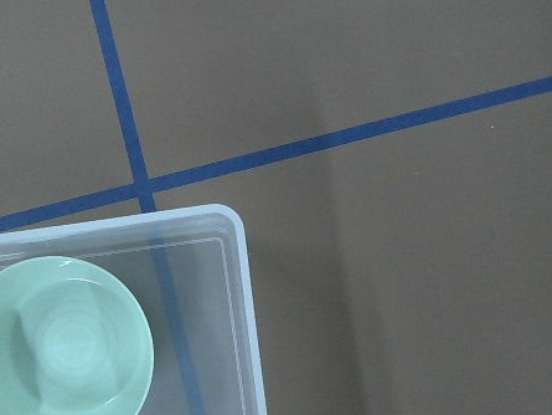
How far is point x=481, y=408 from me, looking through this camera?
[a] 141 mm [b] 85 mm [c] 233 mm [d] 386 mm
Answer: [d] 386 mm
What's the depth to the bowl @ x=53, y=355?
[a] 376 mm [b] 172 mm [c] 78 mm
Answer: [a] 376 mm
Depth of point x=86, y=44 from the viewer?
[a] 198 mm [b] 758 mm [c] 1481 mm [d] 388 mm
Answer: [d] 388 mm
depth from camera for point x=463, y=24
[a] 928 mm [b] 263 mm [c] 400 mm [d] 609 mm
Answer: [c] 400 mm
